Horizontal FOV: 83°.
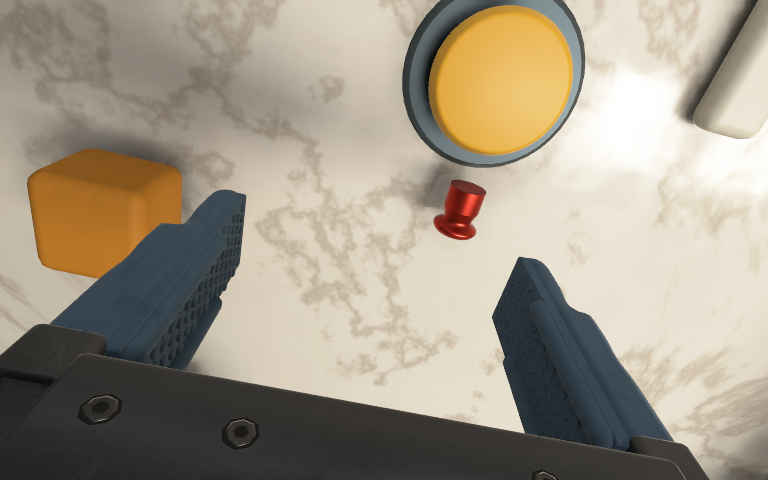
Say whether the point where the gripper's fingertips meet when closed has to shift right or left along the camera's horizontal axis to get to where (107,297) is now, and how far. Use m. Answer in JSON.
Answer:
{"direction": "left", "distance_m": 0.052}

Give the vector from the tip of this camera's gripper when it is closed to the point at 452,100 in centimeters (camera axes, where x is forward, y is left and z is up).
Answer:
(8.3, -4.0, 8.4)

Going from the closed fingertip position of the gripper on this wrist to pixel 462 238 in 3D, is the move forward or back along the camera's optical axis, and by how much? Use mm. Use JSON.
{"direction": "forward", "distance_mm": 106}

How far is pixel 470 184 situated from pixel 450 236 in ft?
0.114

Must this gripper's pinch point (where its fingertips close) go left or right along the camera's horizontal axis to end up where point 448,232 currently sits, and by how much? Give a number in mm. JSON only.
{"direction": "right", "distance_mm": 41}

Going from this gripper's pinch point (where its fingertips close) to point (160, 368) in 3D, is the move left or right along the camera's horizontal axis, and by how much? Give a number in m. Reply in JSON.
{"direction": "left", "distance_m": 0.030}

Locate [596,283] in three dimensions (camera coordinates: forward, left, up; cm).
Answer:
(32.4, -16.0, -3.3)

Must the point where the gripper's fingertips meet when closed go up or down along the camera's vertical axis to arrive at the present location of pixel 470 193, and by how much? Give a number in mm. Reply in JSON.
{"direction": "up", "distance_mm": 34}

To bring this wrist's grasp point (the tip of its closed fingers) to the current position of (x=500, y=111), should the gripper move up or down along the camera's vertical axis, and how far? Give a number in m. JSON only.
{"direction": "up", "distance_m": 0.078}

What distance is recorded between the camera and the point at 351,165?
0.932 ft

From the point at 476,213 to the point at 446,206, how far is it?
0.018 meters

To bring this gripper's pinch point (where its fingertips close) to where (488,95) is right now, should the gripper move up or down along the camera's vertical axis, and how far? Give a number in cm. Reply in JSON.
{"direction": "up", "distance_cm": 8.5}

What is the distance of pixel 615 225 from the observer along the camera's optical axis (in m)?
0.301

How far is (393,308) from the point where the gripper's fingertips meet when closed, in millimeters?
191

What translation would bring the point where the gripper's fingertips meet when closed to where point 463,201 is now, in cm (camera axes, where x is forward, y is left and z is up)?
(9.8, -4.9, 2.9)

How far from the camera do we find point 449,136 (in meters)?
0.250

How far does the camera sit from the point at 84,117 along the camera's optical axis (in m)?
0.272

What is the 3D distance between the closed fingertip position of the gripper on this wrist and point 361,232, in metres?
0.155

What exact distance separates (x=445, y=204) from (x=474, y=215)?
1.9 centimetres

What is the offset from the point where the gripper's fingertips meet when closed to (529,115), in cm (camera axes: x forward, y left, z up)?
(8.6, -8.3, 7.6)
